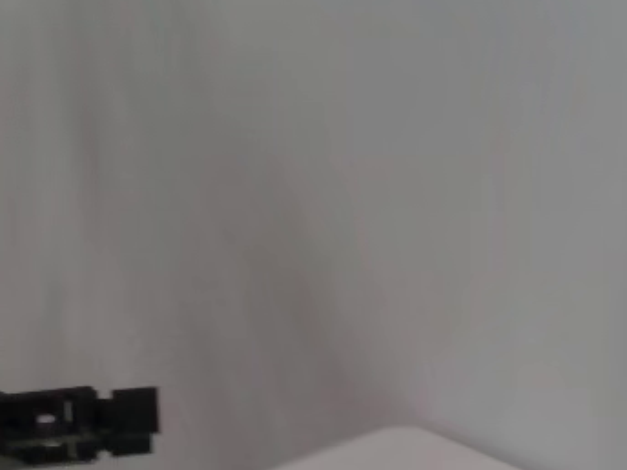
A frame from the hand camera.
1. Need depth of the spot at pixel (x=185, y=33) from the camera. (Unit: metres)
0.967 metres
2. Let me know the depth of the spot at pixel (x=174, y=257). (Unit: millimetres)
1089 millimetres
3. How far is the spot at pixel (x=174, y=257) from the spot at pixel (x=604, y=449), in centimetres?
54.0 centimetres
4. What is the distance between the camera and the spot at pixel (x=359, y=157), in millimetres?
797 millimetres
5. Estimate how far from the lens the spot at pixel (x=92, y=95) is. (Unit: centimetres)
115.6 centimetres
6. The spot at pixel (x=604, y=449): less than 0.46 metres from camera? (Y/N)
N
